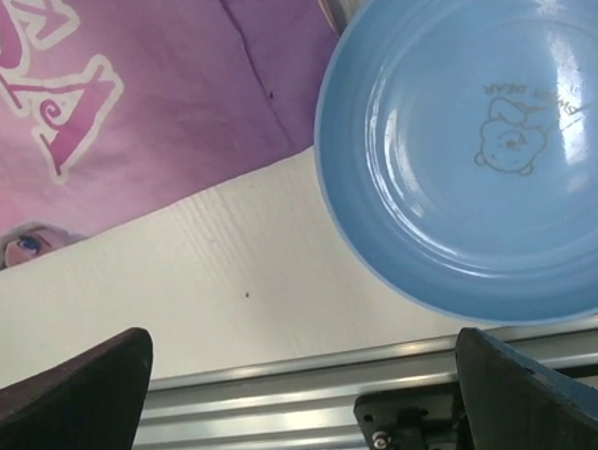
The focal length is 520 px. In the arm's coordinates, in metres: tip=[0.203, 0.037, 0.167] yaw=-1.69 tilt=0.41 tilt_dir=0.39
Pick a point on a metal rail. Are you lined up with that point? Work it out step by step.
Metal rail: at (354, 392)
Going straight down, the gripper lands at: (362, 169)
Offset right in the image: about 0.002 m
Offset up in the image: about -0.174 m
Image right, in the arm's axes = (cos(yaw), sin(yaw)) = (cos(-1.69), sin(-1.69)) = (-0.119, -0.993)
Image up, in the arm's axes = (-sin(yaw), cos(yaw)) = (0.993, -0.119)
Move = offset right * image right + offset up * image up = 0.002 * (-0.119, -0.993) + (-0.174) * (0.993, -0.119) = (-0.173, 0.019) m
Target = tip + move = (0.203, 0.037) + (-0.173, 0.019) = (0.030, 0.056) m
Length of the move = sqrt((-0.173)^2 + 0.019^2) = 0.174 m
Lined up (within 0.02 m)? 0.174 >= 0.02, so no
